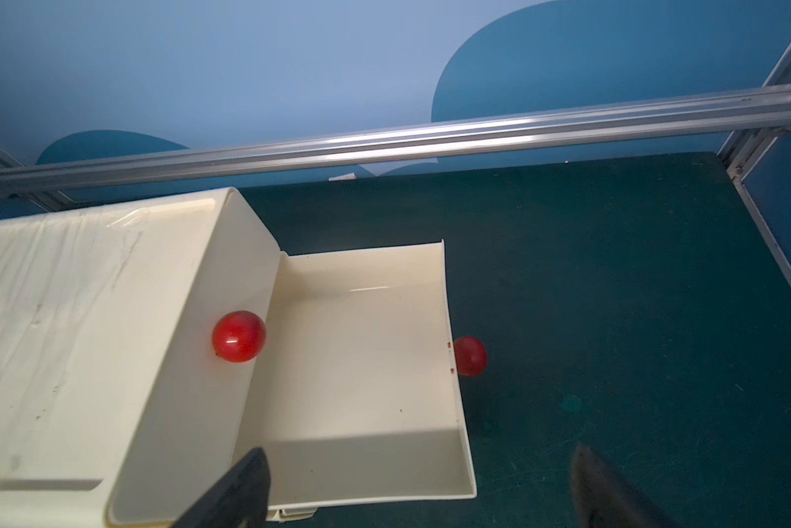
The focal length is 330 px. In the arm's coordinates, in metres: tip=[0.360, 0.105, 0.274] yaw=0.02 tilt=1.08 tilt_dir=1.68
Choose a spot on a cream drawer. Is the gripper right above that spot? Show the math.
Cream drawer: at (364, 373)
Going straight down, the gripper lands at: (460, 513)
Gap right in the image ≈ -0.076 m
Gap up in the image ≈ 0.097 m
Image right, in the arm's axes = (cos(yaw), sin(yaw)) = (cos(0.02), sin(0.02)) = (1.000, 0.020)
Image up, in the arm's axes = (-sin(yaw), cos(yaw)) = (-0.020, 1.000)
Move = gap right × image right + gap up × image up = -0.076 × (1.000, 0.020) + 0.097 × (-0.020, 1.000) = (-0.078, 0.095) m
Goal = tip + move = (0.360, 0.105) + (-0.078, 0.095) = (0.282, 0.200) m
Length of the move = √((-0.078)² + 0.095²) = 0.123 m
Lined up (within 0.02 m)? 0.123 ≥ 0.02, so no
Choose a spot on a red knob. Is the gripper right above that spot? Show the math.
Red knob: at (239, 336)
Going straight down, the gripper lands at: (460, 513)
Gap right in the image ≈ -0.127 m
Gap up in the image ≈ 0.083 m
Image right, in the arm's axes = (cos(yaw), sin(yaw)) = (cos(0.02), sin(0.02)) = (1.000, 0.020)
Image up, in the arm's axes = (-sin(yaw), cos(yaw)) = (-0.020, 1.000)
Move = gap right × image right + gap up × image up = -0.127 × (1.000, 0.020) + 0.083 × (-0.020, 1.000) = (-0.129, 0.080) m
Goal = tip + move = (0.360, 0.105) + (-0.129, 0.080) = (0.231, 0.185) m
Length of the move = √((-0.129)² + 0.080²) = 0.152 m
Lined up (within 0.02 m)? 0.152 ≥ 0.02, so no
